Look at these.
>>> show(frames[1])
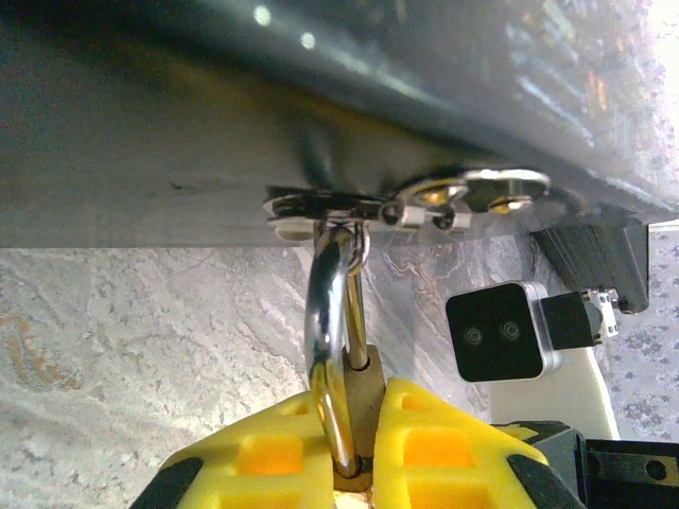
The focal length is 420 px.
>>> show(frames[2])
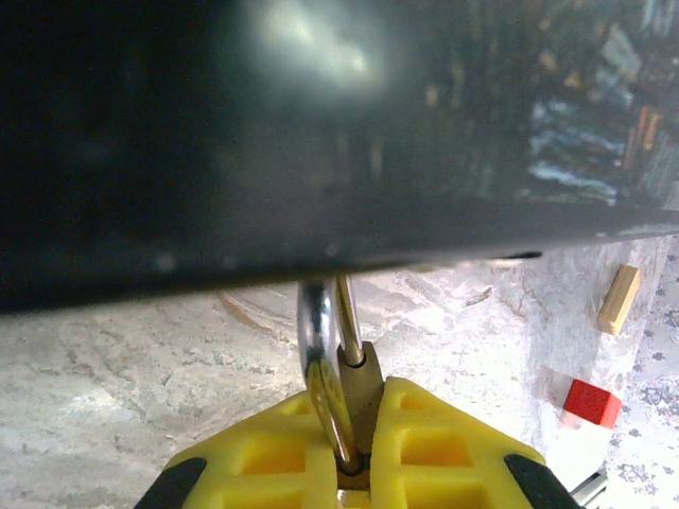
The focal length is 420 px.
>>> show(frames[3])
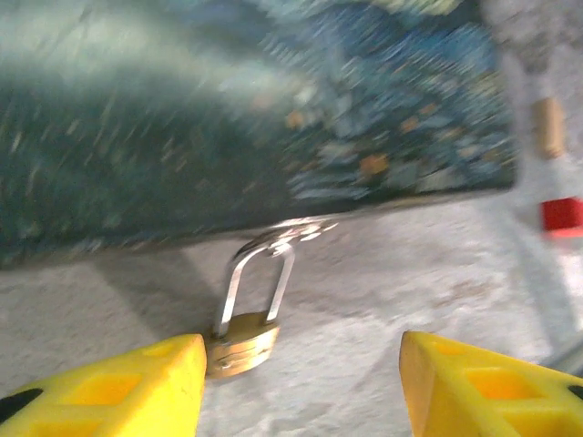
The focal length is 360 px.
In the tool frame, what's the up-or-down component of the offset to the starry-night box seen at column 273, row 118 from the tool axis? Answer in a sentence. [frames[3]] The up/down offset of the starry-night box seen at column 273, row 118 from the tool axis, in the gripper frame, is 55 millimetres up.
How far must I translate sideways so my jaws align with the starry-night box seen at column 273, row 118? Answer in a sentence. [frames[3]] In the left-right direction, the starry-night box seen at column 273, row 118 is displaced from the claw by 6 millimetres to the left.
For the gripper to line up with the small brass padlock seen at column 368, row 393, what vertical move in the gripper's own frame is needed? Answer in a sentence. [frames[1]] To bring the jaws onto the small brass padlock seen at column 368, row 393 vertically in the wrist view, the gripper should travel 10 millimetres up.
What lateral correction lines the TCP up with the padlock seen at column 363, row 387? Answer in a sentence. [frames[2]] The left/right gap between the gripper fingers and the padlock seen at column 363, row 387 measures 3 millimetres to the right.
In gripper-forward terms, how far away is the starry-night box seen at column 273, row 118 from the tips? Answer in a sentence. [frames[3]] The remaining forward travel before the fingers are even with the starry-night box seen at column 273, row 118 is 24 millimetres.
